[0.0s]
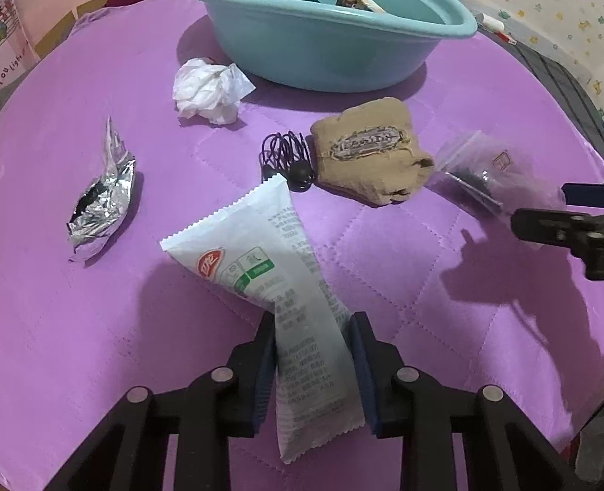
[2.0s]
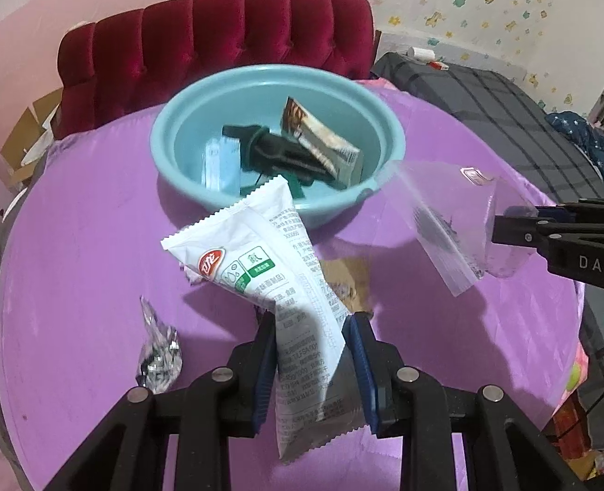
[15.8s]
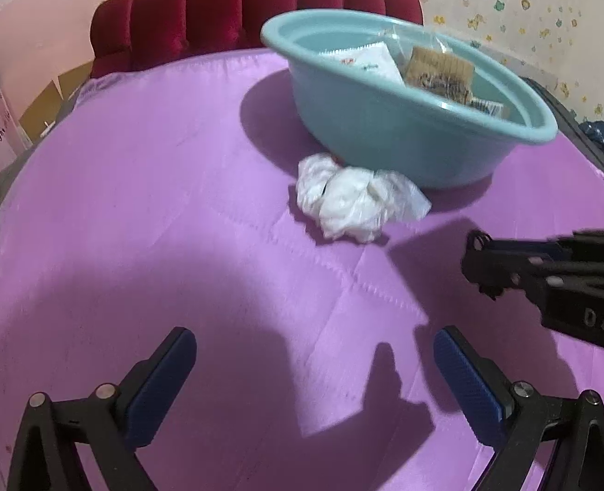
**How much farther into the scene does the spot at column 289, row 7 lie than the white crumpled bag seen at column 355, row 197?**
About 551 mm further away.

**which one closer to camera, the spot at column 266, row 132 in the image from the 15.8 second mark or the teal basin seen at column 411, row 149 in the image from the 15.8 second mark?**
the teal basin seen at column 411, row 149 in the image from the 15.8 second mark

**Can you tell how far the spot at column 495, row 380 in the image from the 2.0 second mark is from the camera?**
It's roughly 232 mm from the lens.

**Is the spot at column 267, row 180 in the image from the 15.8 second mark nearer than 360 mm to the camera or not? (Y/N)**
Y

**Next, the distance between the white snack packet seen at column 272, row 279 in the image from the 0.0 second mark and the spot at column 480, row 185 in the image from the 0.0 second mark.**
They're about 170 mm apart.

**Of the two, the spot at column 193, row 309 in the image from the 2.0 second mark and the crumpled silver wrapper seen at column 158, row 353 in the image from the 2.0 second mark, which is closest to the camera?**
The crumpled silver wrapper seen at column 158, row 353 in the image from the 2.0 second mark sits closer.

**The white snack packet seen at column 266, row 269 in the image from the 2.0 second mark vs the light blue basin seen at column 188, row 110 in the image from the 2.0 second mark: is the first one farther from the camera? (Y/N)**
N

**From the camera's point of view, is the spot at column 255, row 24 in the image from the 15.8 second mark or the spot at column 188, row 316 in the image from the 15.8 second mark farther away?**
The spot at column 255, row 24 in the image from the 15.8 second mark.

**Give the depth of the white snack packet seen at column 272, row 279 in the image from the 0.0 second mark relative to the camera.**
113 mm.

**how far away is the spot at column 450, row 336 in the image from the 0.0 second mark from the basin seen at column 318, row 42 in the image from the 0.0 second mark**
I'd say 202 mm.

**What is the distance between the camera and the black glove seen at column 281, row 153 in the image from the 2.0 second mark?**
Somewhere near 330 mm.

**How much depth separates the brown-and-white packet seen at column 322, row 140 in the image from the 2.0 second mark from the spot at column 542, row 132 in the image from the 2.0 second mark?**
The gap is 758 mm.

